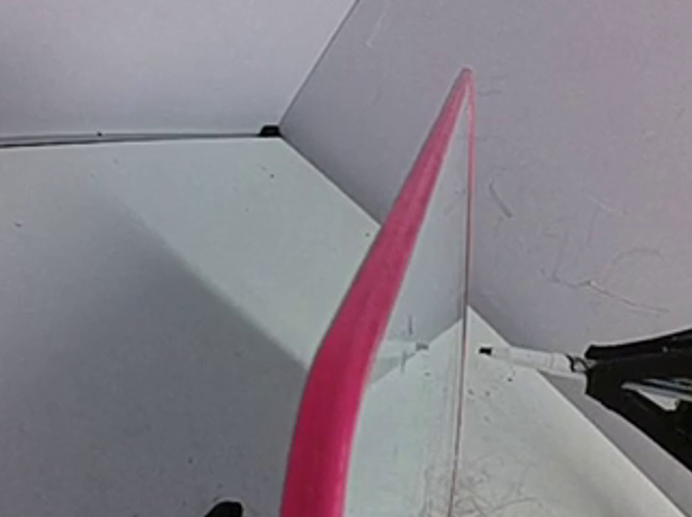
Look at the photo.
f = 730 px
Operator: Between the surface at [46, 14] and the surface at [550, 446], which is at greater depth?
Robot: the surface at [550, 446]
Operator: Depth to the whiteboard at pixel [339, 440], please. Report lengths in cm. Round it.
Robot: 7 centimetres
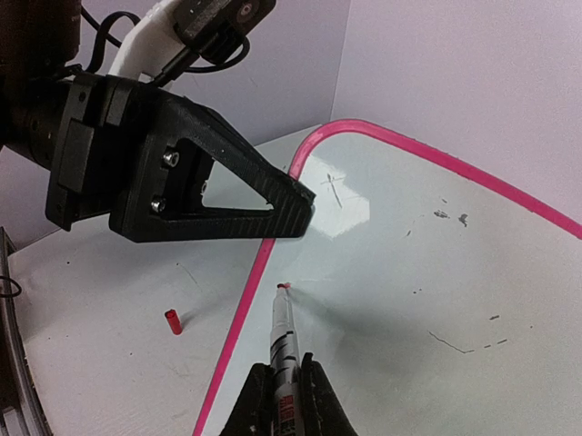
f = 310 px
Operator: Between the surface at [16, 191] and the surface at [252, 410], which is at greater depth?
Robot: the surface at [16, 191]
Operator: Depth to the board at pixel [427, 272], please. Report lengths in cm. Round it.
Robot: 12 centimetres
